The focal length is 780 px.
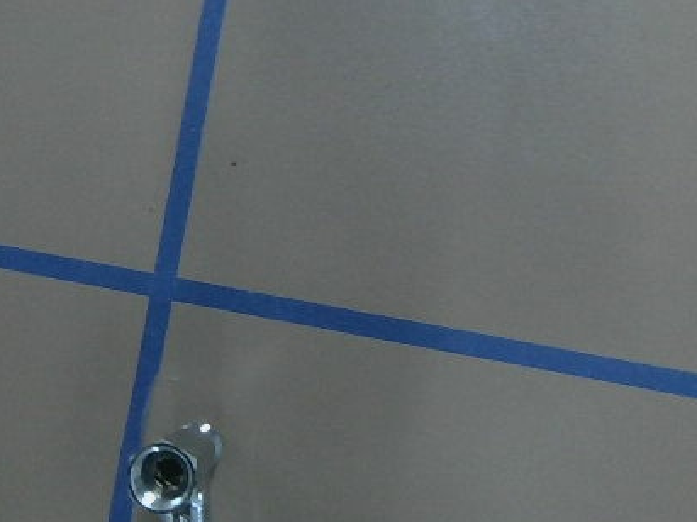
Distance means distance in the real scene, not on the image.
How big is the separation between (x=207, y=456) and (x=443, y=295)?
11.5 centimetres

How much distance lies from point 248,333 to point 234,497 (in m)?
0.070

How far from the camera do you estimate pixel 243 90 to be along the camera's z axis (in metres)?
0.334

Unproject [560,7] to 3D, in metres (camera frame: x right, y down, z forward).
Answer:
(0.089, -0.106, 0.328)

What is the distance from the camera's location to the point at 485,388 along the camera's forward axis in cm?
32.6

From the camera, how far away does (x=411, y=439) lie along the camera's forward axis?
327mm

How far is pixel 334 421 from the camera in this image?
1.077 feet

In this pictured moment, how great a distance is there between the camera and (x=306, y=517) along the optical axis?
0.328 metres

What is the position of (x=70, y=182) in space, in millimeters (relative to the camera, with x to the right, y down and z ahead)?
(-120, -34, 336)

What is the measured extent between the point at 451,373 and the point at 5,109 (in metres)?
0.223

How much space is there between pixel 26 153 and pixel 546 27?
0.748 feet

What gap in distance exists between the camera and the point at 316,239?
331mm

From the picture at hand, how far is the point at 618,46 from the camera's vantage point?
1.072 ft

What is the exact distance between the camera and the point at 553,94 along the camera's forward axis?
327 mm

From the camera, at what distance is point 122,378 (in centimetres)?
33.3

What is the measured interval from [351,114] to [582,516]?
193 mm

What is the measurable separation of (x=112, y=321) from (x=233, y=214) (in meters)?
0.069

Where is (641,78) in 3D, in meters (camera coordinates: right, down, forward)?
(0.122, -0.076, 0.326)
